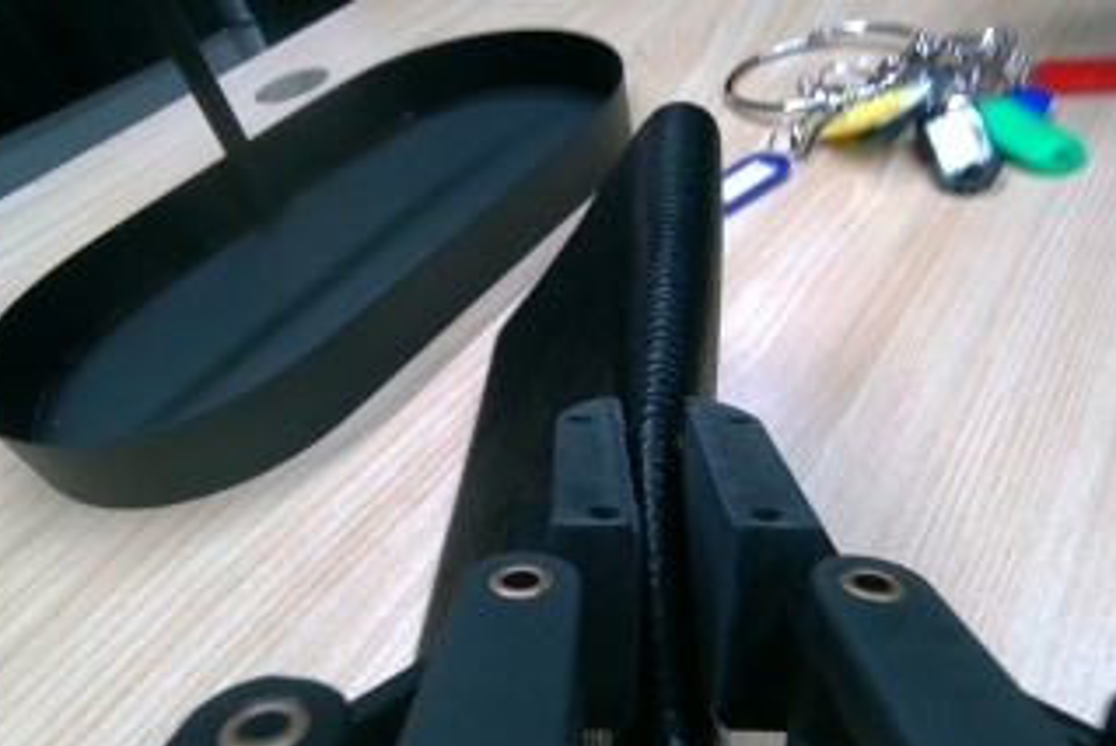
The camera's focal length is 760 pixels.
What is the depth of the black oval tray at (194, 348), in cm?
29.8
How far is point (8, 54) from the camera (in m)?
1.53
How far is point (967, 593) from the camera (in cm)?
16.7
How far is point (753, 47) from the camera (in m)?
0.39
